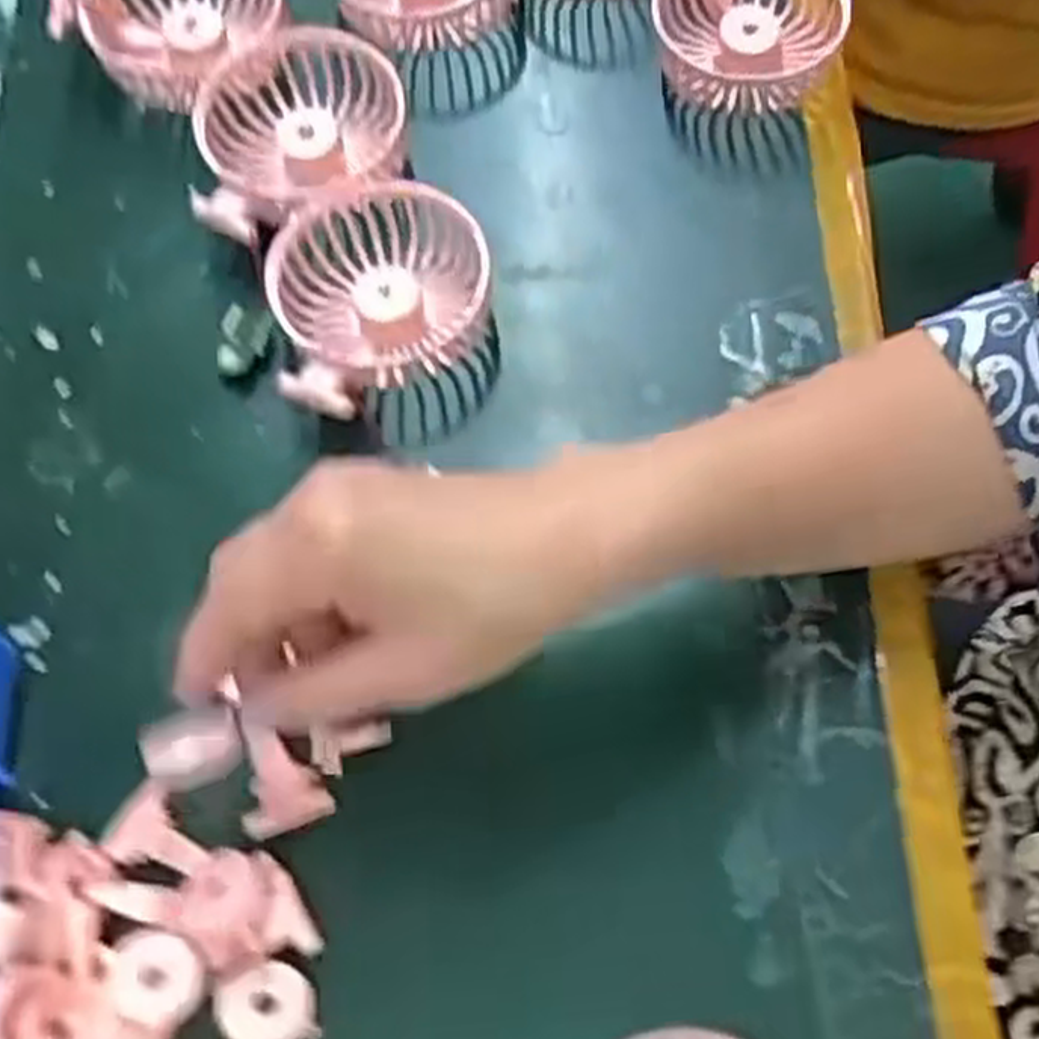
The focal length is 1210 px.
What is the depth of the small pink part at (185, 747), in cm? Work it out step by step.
Edges: (139, 747), (243, 747)
Real size ≈ 3.4 cm
Size in the image = 243 − 139 = 104 px
Depth = focal length × real size ÷ size in the image = 1210 × 3.4 ÷ 104 = 39.6 cm
